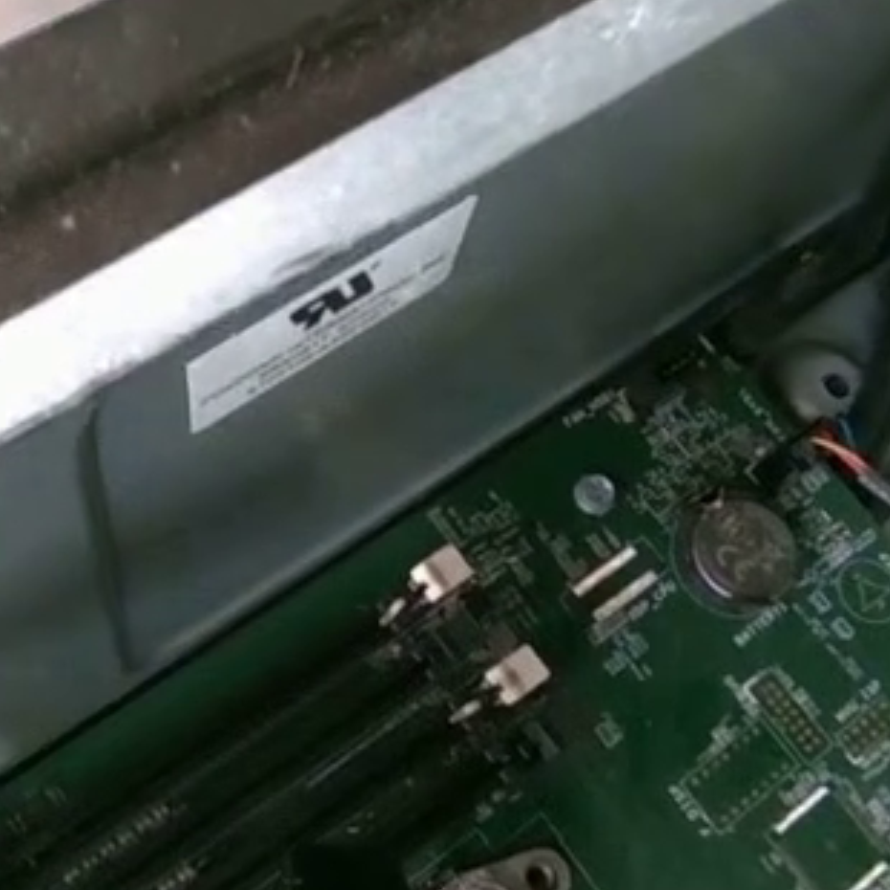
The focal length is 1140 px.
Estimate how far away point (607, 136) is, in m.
0.106
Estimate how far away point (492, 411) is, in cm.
18.9
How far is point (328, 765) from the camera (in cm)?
19.0
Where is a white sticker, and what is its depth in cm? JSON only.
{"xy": [411, 268], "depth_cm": 10.4}
